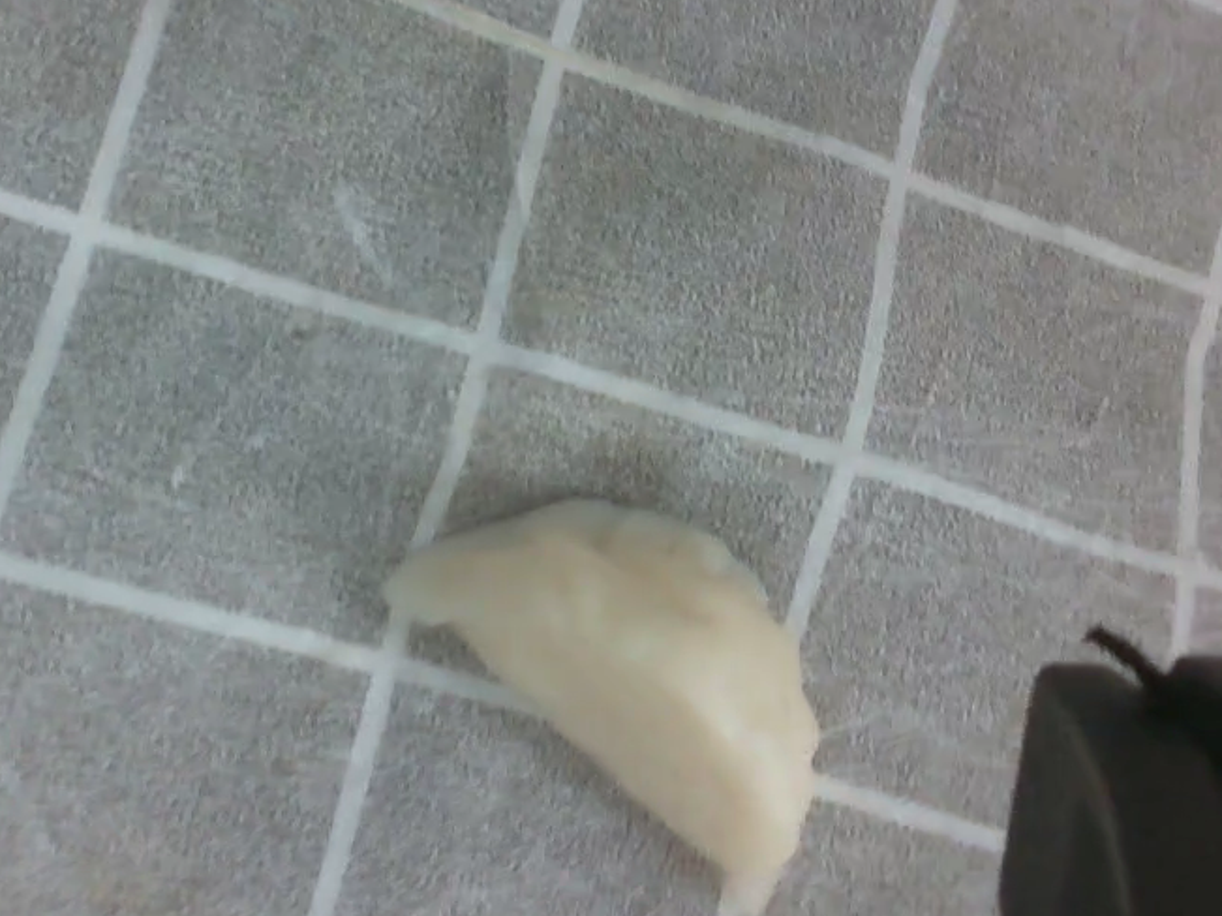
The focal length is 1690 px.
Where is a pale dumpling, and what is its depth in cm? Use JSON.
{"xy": [607, 605], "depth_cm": 19.7}
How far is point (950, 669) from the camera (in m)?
0.211
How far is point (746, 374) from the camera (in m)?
0.209
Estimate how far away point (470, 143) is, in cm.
20.4
